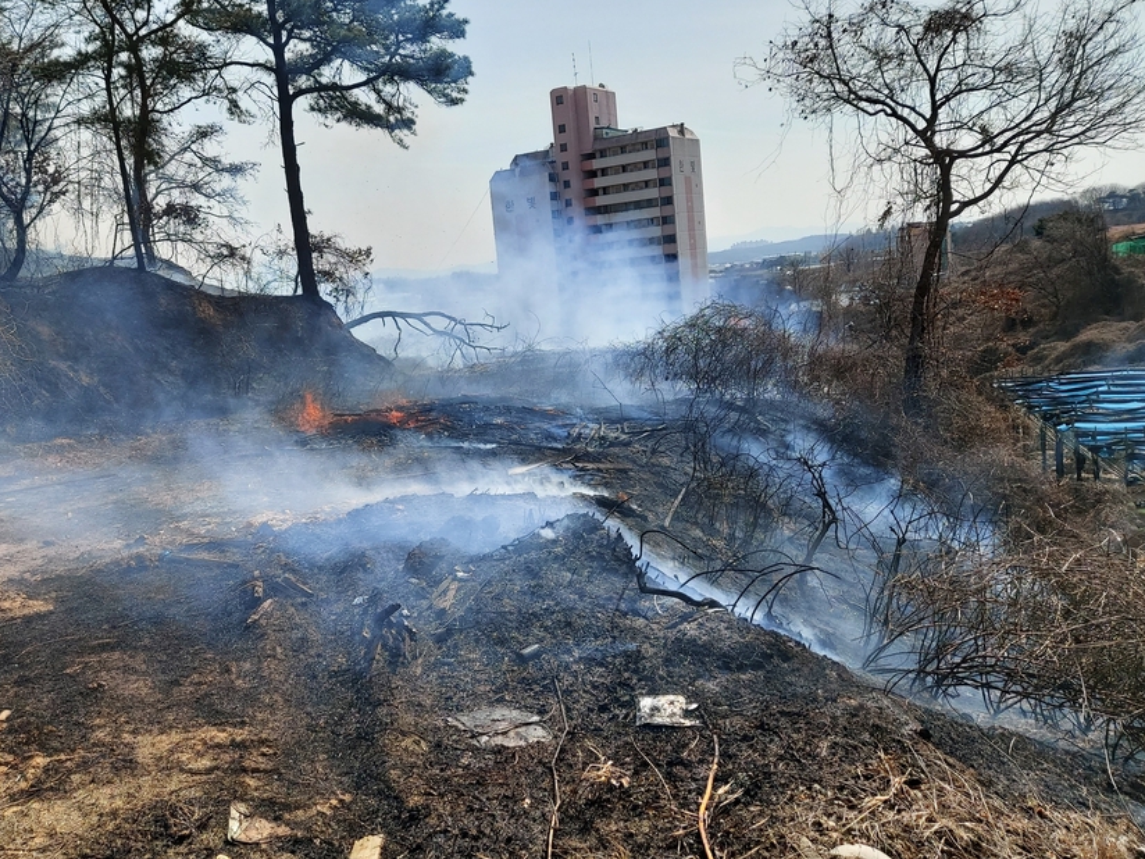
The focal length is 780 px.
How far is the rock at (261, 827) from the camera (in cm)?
353.9
